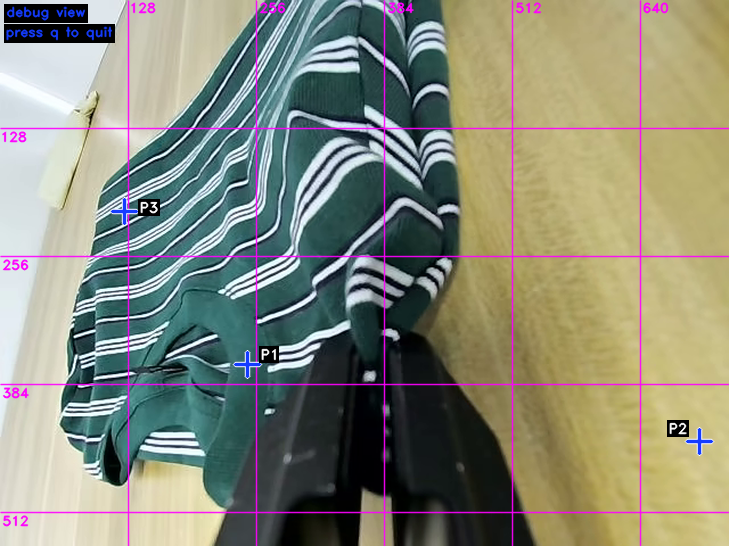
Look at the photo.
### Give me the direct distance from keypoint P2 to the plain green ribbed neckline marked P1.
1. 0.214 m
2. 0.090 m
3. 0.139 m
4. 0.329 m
3

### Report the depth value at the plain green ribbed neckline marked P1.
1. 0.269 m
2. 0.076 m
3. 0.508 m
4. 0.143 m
4

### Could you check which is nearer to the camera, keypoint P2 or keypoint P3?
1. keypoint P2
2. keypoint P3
1

